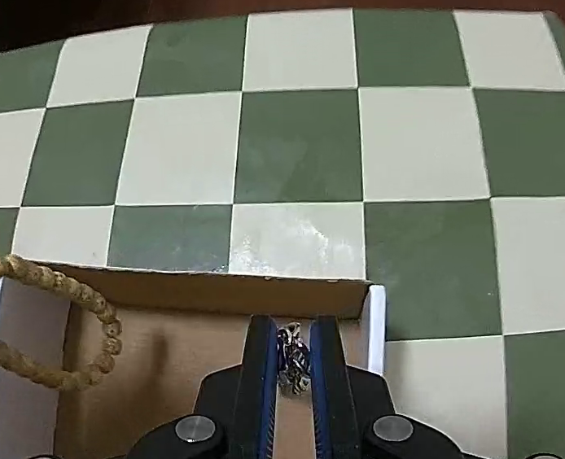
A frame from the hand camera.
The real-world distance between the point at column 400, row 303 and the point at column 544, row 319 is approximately 8 cm.
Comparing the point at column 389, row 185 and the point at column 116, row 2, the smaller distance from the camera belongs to the point at column 389, row 185.
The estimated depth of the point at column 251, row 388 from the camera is 9 cm.
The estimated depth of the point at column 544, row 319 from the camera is 25 cm.
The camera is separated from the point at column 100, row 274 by 22 cm.
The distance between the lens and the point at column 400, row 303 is 26 cm.
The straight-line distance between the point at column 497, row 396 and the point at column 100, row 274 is 21 cm.
